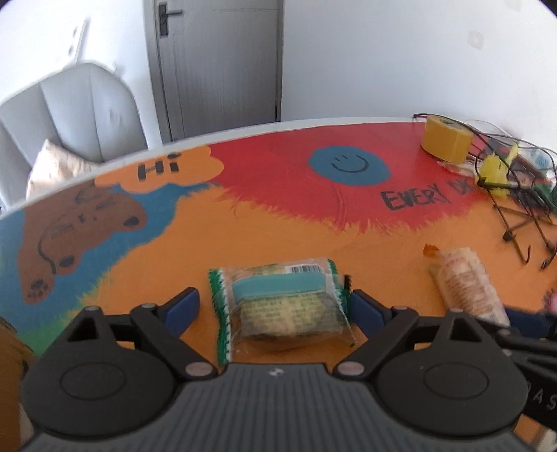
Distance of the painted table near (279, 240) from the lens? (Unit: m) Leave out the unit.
0.20
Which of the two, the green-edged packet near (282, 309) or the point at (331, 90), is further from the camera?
point at (331, 90)
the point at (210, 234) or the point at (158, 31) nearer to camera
point at (210, 234)
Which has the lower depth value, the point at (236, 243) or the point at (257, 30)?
point at (236, 243)
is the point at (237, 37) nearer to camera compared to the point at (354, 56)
no
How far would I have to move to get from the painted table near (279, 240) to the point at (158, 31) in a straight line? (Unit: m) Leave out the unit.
1.64
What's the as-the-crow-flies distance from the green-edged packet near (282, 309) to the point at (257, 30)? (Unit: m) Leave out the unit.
1.79
